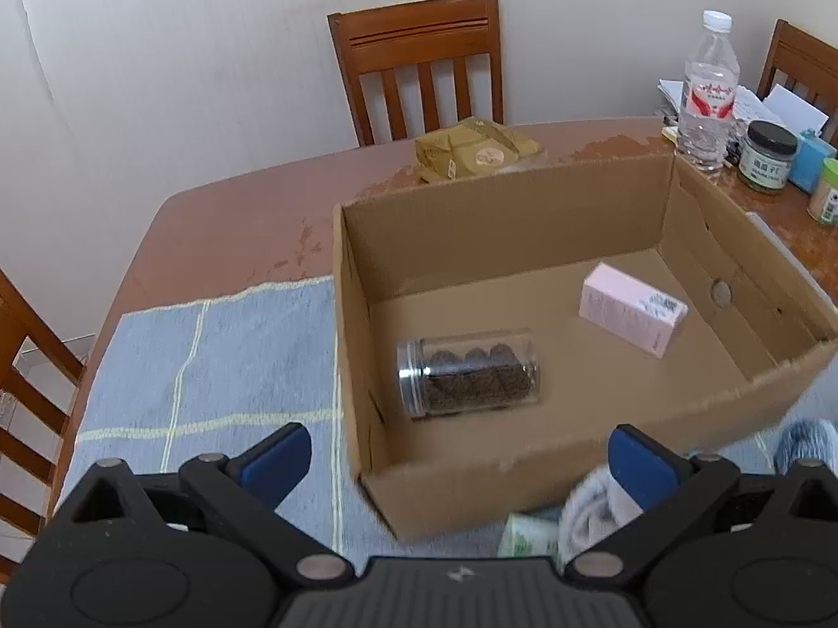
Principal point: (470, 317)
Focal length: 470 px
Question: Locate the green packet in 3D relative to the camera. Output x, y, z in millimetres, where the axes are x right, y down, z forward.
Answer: (38, 120, 237)

